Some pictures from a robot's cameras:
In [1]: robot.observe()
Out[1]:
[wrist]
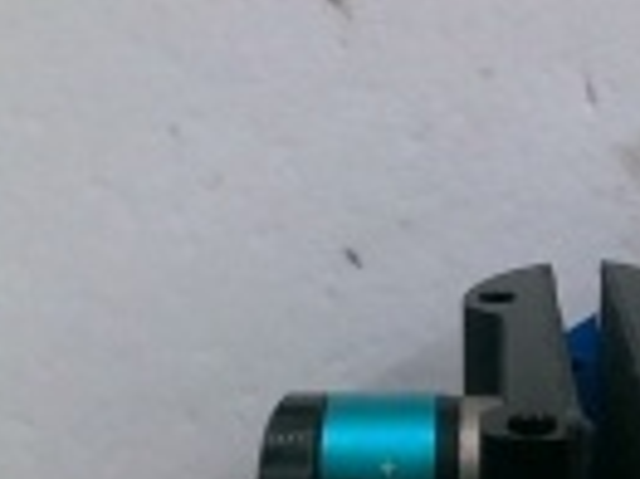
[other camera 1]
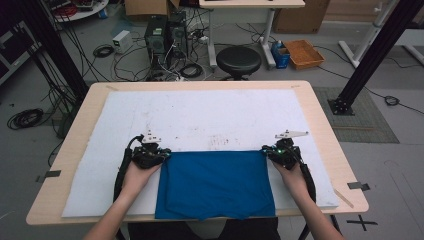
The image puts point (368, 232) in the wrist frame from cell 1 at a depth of 12.8 centimeters.
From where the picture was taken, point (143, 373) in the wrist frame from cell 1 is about 12.0 centimeters away.
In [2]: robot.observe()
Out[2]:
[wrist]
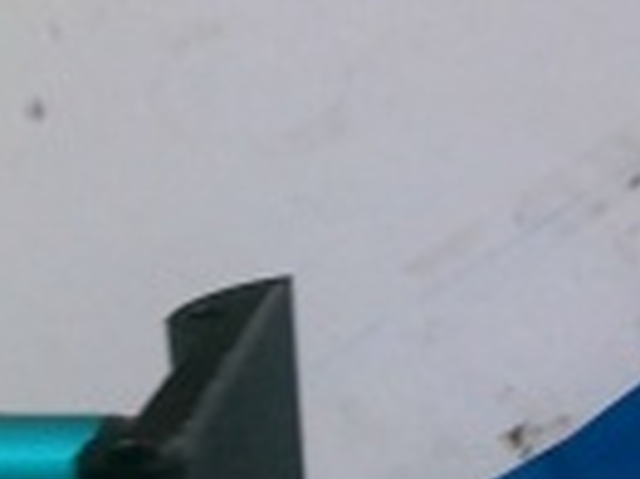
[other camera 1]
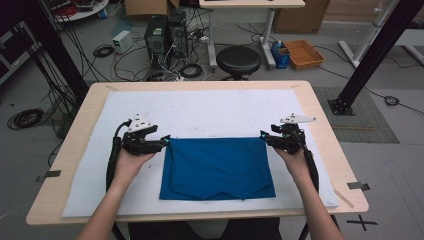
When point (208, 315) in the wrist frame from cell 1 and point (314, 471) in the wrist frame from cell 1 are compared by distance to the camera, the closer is point (314, 471) in the wrist frame from cell 1.
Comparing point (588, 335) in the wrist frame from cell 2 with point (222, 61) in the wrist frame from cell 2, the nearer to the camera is point (588, 335) in the wrist frame from cell 2.
